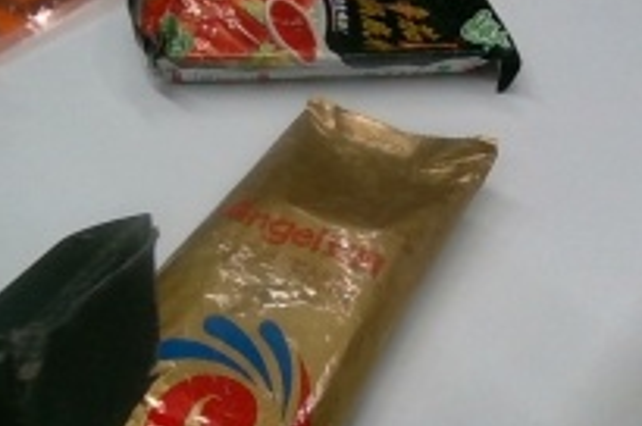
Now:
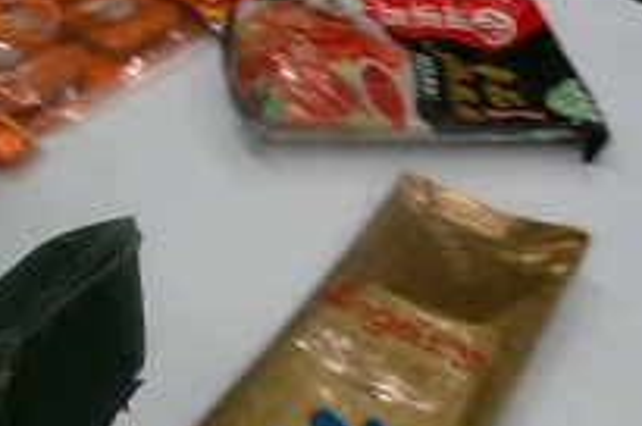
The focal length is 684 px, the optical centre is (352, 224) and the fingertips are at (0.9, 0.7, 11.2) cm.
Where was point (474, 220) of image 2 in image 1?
[383, 142]
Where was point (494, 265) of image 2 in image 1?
[401, 180]
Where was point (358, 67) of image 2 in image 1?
[267, 3]
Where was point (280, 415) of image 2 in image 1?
[174, 322]
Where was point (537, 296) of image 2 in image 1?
[440, 203]
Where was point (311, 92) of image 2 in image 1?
[218, 26]
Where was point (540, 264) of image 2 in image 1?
[446, 176]
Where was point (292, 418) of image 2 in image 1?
[186, 324]
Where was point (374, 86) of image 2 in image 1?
[283, 20]
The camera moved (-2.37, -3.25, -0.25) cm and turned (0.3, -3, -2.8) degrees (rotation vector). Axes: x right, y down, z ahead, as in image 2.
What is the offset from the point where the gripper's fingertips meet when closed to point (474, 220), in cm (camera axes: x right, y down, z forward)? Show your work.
Match in image 1: (383, 142)
Lens distortion: small
Without the rotation = (383, 142) rotated by (-0.3, 3, 2.8) degrees = (423, 148)
Shift in y = 148 − 220 = -72 px
Pixels from centre = 148 − 224 = -76 px
Depth = (focal length × move down − pixels from centre × move ahead) ÷ shift = (684 × (-3.25) − (-76) × (-0.25)) ÷ (-72) = (-2223 − 19) ÷ (-72) = -2242 ÷ (-72) = 31.1 cm
Right of the camera = (x − centre x) × depth ÷ focal length = (474 − 352) × 31.1 ÷ 684 = 5.5 cm
Down from the camera = (y − centre y) × depth ÷ focal length = (220 − 224) × 31.1 ÷ 684 = -0.2 cm
Offset = (right, down, depth) − fingertips = (5.5, -0.2, 31.1) − (0.9, 0.7, 11.2) = (4.6, -0.9, 19.9) cm
Is that point where the fingertips would close? no
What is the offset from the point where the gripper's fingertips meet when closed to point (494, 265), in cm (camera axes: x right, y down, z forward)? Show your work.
Match in image 1: (401, 180)
Lens distortion: small
Without the rotation = (401, 180) rotated by (-0.3, 3, 2.8) degrees = (439, 187)
Shift in y = 187 − 265 = -78 px
Pixels from centre = 187 − 224 = -37 px
Depth = (focal length × move down − pixels from centre × move ahead) ÷ shift = (684 × (-3.25) − (-37) × (-0.25)) ÷ (-78) = (-2223 − 9.25) ÷ (-78) = -2232.25 ÷ (-78) = 28.6 cm
Right of the camera = (x − centre x) × depth ÷ focal length = (494 − 352) × 28.6 ÷ 684 = 5.9 cm
Down from the camera = (y − centre y) × depth ÷ focal length = (265 − 224) × 28.6 ÷ 684 = 1.7 cm
Offset = (right, down, depth) − fingertips = (5.9, 1.7, 28.6) − (0.9, 0.7, 11.2) = (5.0, 1.0, 17.4) cm
Is that point where the fingertips would close? no
